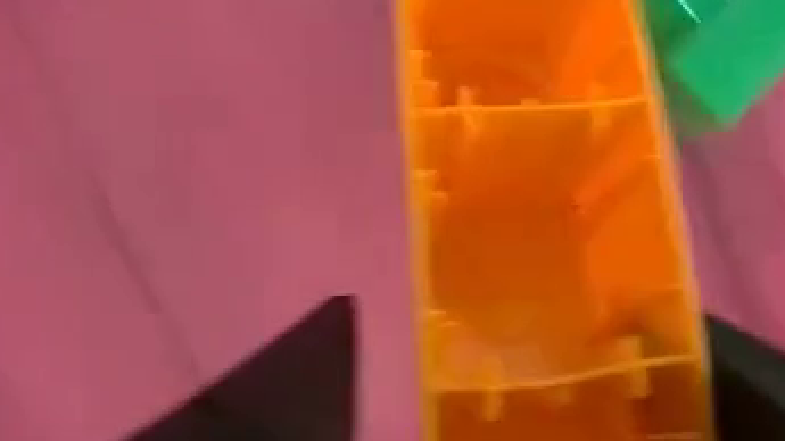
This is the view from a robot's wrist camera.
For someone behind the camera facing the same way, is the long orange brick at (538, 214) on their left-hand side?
no
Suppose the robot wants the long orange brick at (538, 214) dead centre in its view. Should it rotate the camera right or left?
right
